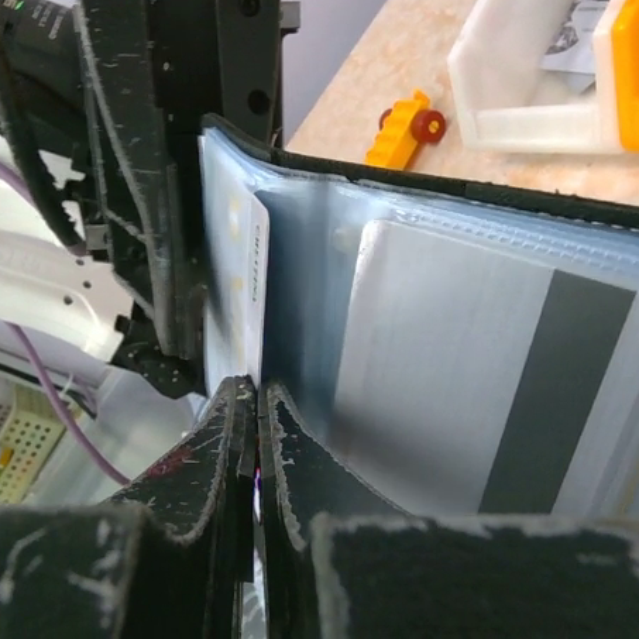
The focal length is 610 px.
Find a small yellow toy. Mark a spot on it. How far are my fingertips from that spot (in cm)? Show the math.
Where the fingertips would meet: pixel (256, 389), depth: about 14.9 cm
Small yellow toy: pixel (406, 124), depth: about 51.0 cm
Ahead = object depth - fingertip depth = 51.0 - 14.9 = 36.1 cm
Right of the fingertips: about 11.6 cm
Down from the fingertips: about -17.1 cm
Total distance = sqrt(ahead^2 + right^2 + down^2) = sqrt(36.1^2 + 11.6^2 + (-17.1)^2) = 41.6 cm
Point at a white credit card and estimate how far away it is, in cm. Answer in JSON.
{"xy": [240, 265], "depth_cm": 14.2}
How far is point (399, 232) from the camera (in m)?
0.120
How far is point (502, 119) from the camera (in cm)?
40.3
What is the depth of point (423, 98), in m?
0.518
